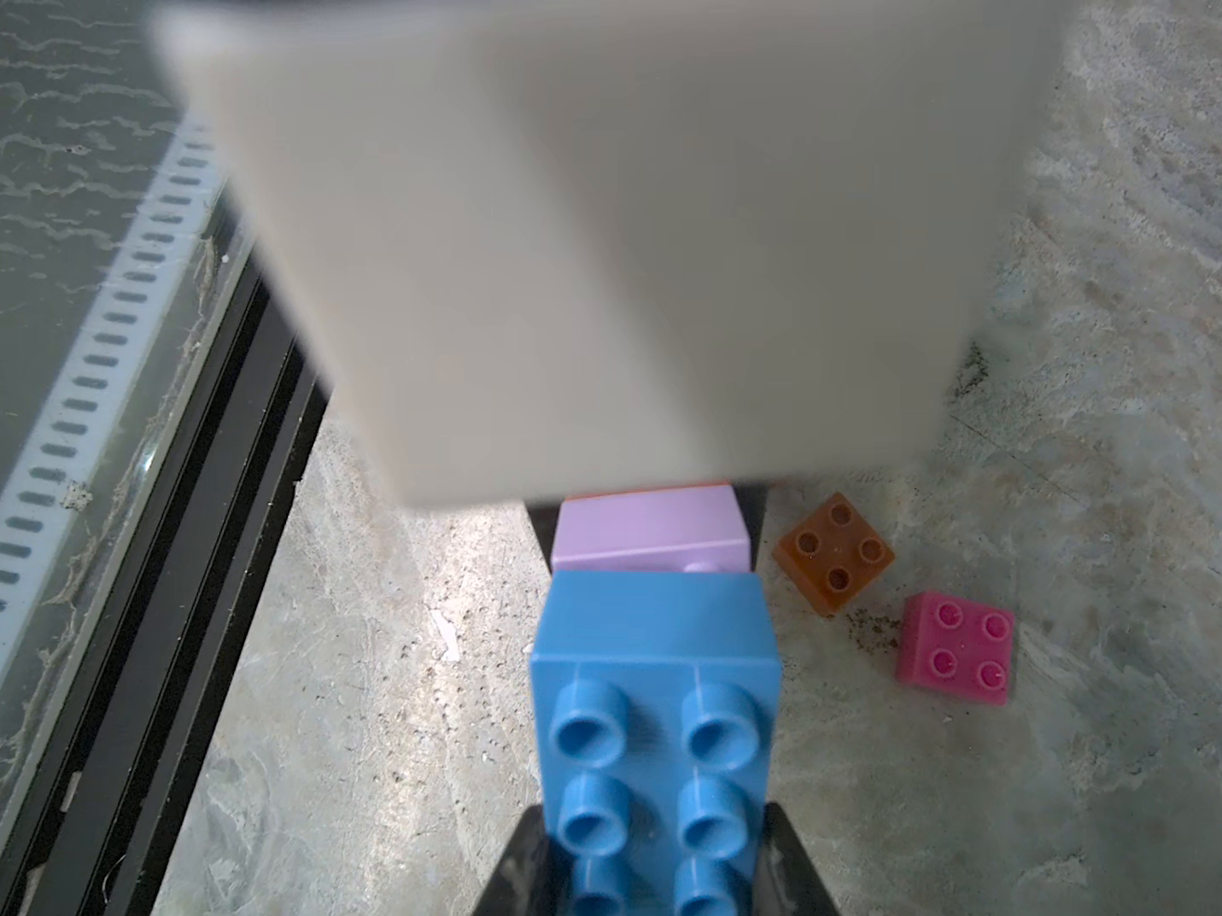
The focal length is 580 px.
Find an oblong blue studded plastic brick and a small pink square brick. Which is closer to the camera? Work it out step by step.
Oblong blue studded plastic brick: pixel (716, 713), depth ≈ 7.3 cm
Small pink square brick: pixel (955, 634), depth ≈ 20.3 cm
Compare the depths: 7.3 < 20.3
Closer to the camera: oblong blue studded plastic brick
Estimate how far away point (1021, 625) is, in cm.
21.9
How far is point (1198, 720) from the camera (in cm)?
20.6
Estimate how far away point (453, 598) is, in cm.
23.9
